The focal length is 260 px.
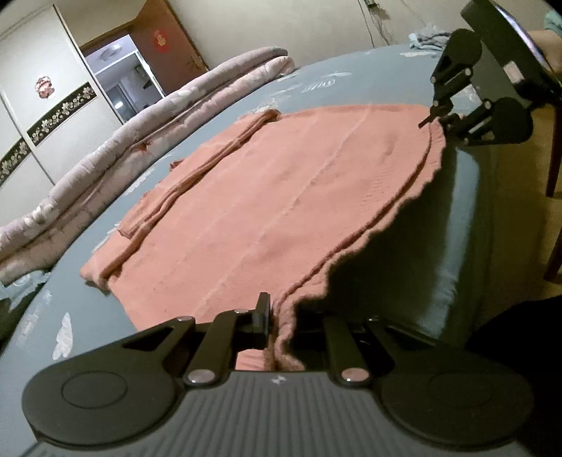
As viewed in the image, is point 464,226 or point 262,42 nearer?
point 464,226

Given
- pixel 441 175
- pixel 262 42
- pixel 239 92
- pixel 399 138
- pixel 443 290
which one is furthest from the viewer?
pixel 262 42

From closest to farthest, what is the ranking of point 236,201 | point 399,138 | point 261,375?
1. point 261,375
2. point 399,138
3. point 236,201

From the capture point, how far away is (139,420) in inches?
1.54

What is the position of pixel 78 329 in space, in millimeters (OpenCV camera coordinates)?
(-301, 140, 293)

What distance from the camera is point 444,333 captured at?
0.416 feet

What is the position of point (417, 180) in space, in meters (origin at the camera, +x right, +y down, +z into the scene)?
(0.112, -0.046, 0.185)

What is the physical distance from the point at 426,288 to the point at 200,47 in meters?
2.92

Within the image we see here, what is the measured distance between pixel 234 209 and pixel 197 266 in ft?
0.28

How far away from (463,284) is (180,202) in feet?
1.30

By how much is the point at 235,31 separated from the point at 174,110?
1.57 metres

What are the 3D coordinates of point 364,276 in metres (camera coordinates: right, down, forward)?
(0.062, 0.028, 0.177)

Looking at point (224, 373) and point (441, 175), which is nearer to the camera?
point (224, 373)

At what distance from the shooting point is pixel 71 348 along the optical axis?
0.881 feet

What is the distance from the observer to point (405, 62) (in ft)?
1.80

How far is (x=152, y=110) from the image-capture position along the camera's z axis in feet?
2.72

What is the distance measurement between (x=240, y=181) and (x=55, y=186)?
0.79 m

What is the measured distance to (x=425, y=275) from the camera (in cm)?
15.7

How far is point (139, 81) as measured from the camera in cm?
343.6

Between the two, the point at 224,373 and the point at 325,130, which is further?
the point at 325,130

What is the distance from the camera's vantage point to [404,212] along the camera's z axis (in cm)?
20.0

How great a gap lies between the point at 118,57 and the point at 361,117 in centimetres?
435.0

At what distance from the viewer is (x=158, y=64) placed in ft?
7.87
